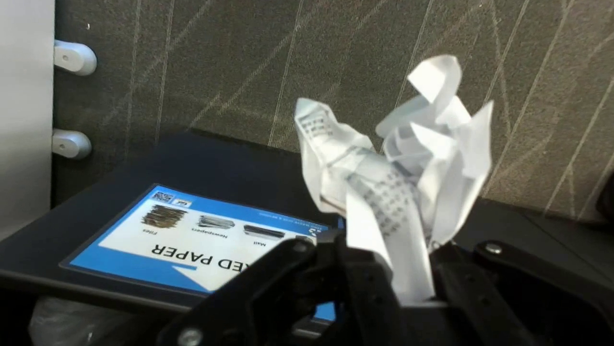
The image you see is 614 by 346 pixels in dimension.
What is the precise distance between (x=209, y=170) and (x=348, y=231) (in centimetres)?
57.7

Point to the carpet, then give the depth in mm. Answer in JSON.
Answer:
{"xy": [230, 72], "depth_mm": 922}

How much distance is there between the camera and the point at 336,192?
0.146 m

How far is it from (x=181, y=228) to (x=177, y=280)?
102 millimetres

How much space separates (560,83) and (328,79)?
0.621 m

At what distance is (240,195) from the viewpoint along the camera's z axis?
1.954 feet

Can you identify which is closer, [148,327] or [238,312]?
[238,312]

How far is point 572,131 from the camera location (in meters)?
0.983

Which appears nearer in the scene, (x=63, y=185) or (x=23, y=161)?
(x=23, y=161)

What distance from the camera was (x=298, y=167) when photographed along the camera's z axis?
2.709ft

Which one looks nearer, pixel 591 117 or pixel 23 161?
pixel 23 161

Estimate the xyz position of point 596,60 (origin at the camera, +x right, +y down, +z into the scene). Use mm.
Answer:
(756, -300, 924)

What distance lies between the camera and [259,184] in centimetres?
66.6

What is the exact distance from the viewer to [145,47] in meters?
0.906

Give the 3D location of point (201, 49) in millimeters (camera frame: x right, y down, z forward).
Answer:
(-275, -323, 906)

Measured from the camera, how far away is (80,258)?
1.162ft

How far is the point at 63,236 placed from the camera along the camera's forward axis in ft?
1.236

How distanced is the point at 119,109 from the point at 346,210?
986 mm
